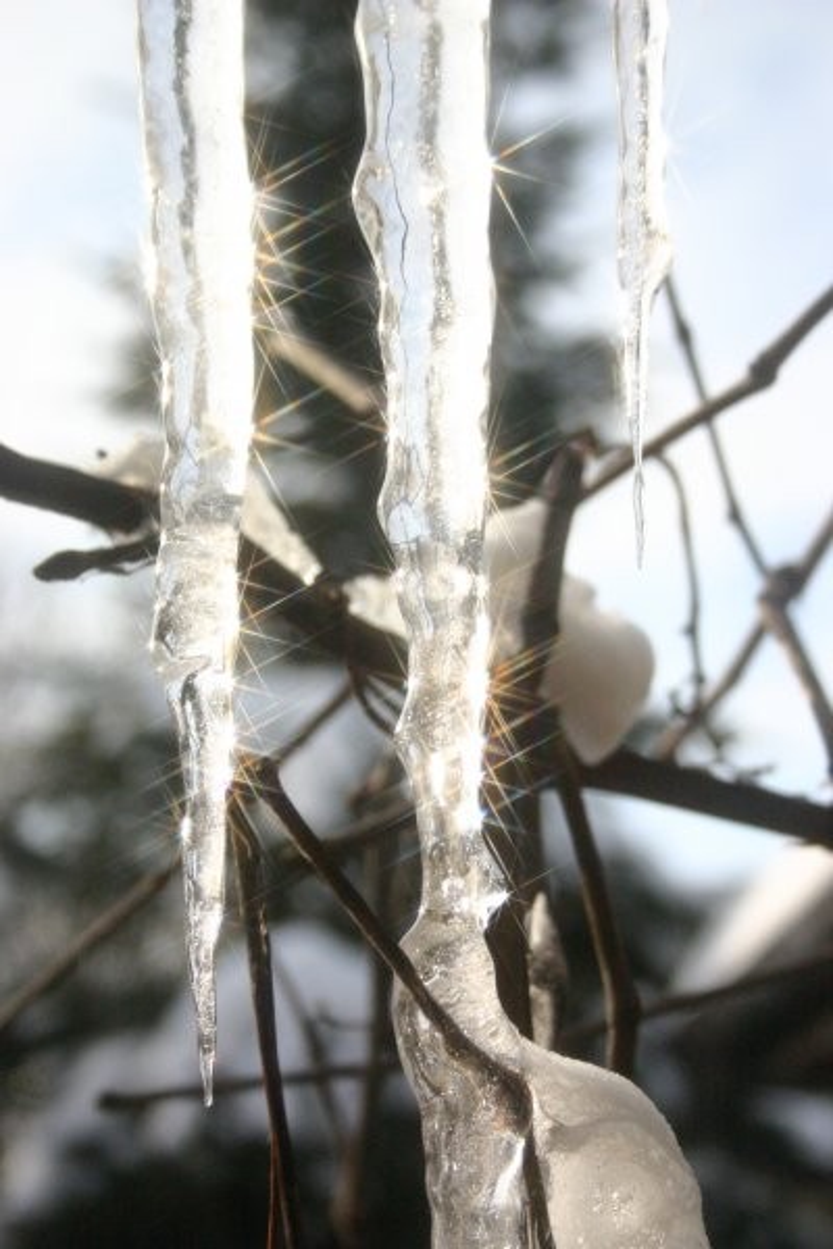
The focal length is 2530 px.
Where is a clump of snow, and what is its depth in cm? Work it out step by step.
Pixel: (579, 650)
Opposite edges: (367, 575), (644, 704)
Size in pixels = √((644 - 367)² + (704 - 575)²) = 306 px
True size ≈ 11.3 cm
Depth = focal length × true size / size in pixels = 2530 × 11.3 / 306 = 93.4 cm
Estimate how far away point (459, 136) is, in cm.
69.6
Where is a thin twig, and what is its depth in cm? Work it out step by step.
Pixel: (409, 977)
Opposite edges: (255, 765), (546, 1227)
Size in pixels = √((546 - 255)² + (1227 - 765)²) = 546 px
True size ≈ 14.2 cm
Depth = focal length × true size / size in pixels = 2530 × 14.2 / 546 = 65.8 cm
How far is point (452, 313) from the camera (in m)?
0.698
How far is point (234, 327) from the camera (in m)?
0.712
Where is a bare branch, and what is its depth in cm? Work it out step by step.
Pixel: (267, 1031)
Opposite edges: (238, 802), (288, 1247)
Size in pixels = √((288 - 238)² + (1247 - 802)²) = 448 px
True size ≈ 12.1 cm
Depth = focal length × true size / size in pixels = 2530 × 12.1 / 448 = 68.3 cm
